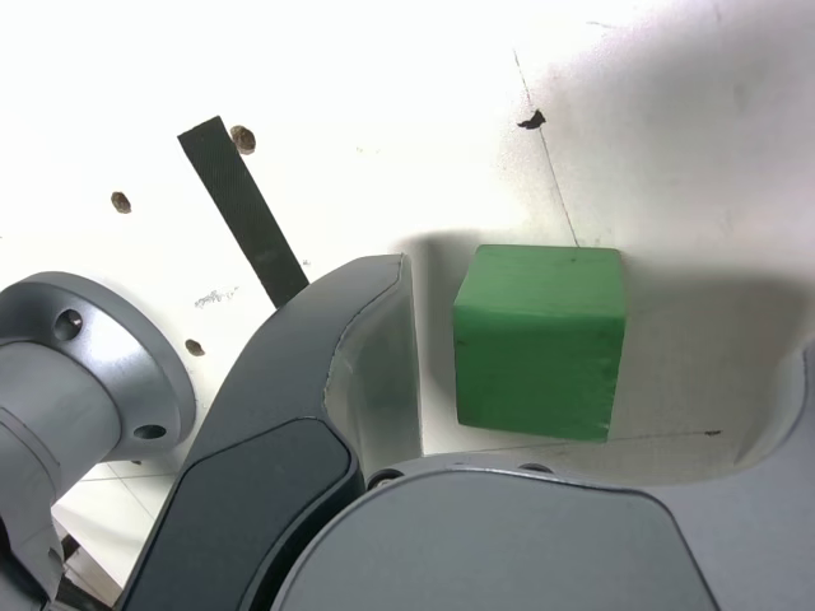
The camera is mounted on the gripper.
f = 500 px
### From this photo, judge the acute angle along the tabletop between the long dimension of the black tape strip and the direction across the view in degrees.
65

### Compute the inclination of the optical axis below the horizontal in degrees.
55

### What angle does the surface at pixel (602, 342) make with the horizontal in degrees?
3

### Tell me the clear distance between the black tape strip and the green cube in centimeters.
7

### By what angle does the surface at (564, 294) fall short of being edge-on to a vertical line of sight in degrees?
0

